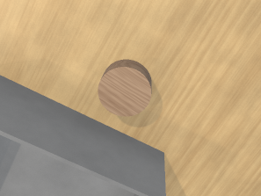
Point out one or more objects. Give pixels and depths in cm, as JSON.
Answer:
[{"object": "bin", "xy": [30, 182], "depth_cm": 36.5}, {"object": "cylinder", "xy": [125, 88], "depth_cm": 29.2}]

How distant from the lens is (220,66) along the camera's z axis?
302 millimetres

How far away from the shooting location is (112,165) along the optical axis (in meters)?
0.280

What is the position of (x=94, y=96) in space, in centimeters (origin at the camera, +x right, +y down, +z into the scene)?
(-3.5, -0.2, 32.3)

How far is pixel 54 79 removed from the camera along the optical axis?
0.320m

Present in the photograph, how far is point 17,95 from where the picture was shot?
30.5 centimetres

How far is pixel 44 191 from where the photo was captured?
0.368 metres

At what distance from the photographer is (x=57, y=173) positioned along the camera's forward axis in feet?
1.174

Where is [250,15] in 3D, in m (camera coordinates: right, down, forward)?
(0.107, -0.074, 0.282)

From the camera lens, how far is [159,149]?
13.42 inches

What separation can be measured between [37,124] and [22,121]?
12 millimetres

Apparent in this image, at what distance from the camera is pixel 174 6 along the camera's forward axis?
285 millimetres
